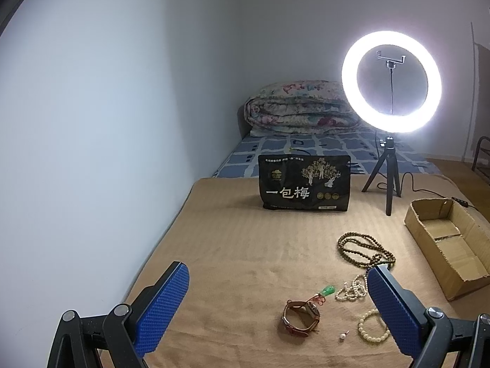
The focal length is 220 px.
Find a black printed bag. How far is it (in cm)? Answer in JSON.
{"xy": [297, 182], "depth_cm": 55.1}
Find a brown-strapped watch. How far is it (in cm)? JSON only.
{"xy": [309, 306], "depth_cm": 31.8}
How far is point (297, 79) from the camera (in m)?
1.39
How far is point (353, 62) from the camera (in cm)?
40.4
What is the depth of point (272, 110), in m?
1.18
